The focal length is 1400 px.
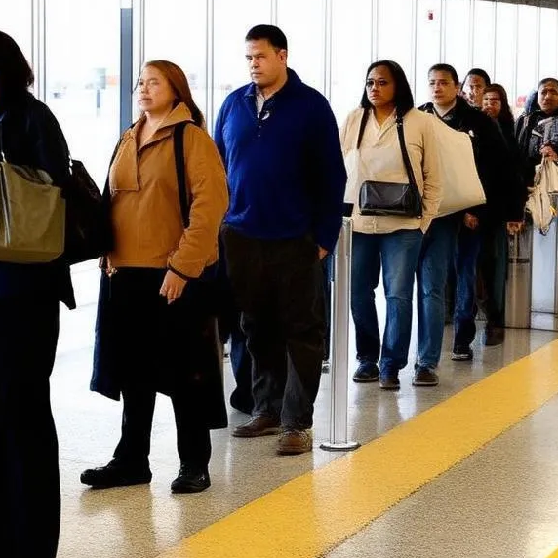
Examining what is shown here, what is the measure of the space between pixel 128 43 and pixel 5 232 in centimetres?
880

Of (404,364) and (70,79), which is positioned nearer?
(404,364)

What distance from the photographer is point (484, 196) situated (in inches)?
309

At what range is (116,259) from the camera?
5.34 meters

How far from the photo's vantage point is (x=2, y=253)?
161 inches

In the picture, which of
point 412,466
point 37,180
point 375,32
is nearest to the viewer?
point 37,180

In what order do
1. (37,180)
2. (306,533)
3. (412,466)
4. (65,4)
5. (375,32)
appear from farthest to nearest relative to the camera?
1. (375,32)
2. (65,4)
3. (412,466)
4. (306,533)
5. (37,180)

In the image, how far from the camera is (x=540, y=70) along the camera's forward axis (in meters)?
21.7

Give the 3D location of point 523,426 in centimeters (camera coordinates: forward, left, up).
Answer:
(671, -116, -70)

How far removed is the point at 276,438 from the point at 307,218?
1132 millimetres

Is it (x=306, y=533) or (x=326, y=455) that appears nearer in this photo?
(x=306, y=533)

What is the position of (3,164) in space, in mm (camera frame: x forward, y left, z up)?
(4109, 812, 337)

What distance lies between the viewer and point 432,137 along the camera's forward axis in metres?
7.35

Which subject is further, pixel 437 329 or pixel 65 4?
pixel 65 4

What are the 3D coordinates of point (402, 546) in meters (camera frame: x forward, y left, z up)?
(4.93, -0.43, -0.93)

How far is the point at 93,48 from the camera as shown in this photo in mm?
12668

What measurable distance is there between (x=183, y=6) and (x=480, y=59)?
695 centimetres

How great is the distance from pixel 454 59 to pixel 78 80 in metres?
7.47

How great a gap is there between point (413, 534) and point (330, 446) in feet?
4.10

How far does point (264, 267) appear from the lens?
6.01m

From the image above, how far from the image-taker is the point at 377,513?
5285mm

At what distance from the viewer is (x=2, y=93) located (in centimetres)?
421

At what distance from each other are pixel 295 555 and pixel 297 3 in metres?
11.2
